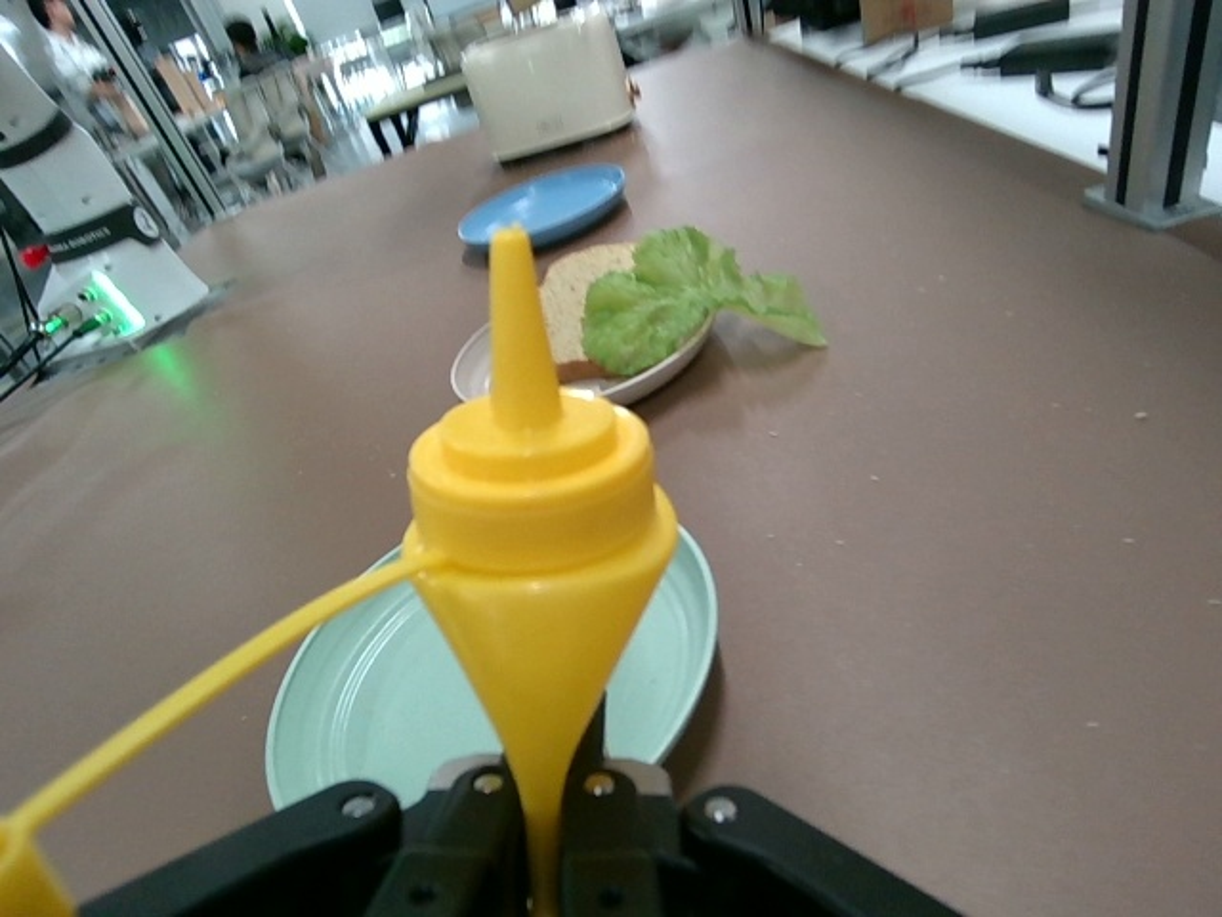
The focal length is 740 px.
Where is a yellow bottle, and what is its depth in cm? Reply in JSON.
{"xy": [541, 535], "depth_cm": 10.7}
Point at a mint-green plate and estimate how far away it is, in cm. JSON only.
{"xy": [375, 702], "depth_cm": 33.4}
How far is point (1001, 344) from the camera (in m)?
0.423
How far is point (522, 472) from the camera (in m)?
0.107
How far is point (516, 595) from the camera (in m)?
0.108
